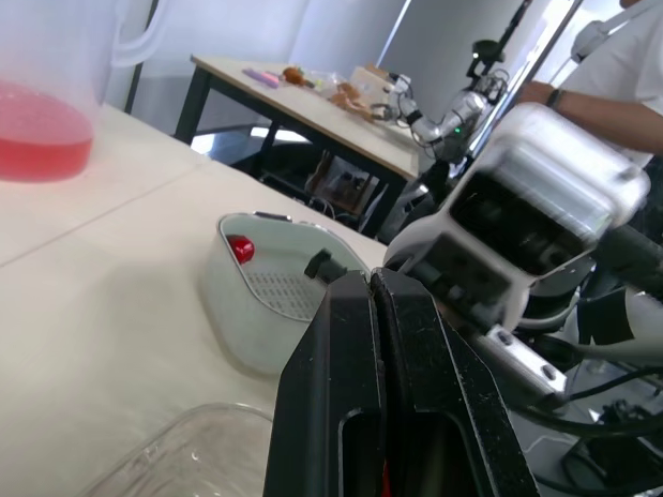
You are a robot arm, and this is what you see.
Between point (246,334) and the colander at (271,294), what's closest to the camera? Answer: point (246,334)
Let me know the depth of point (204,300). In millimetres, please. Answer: 393 mm
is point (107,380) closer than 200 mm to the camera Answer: no
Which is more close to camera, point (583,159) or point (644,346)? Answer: point (583,159)
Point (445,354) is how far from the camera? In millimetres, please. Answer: 64 mm
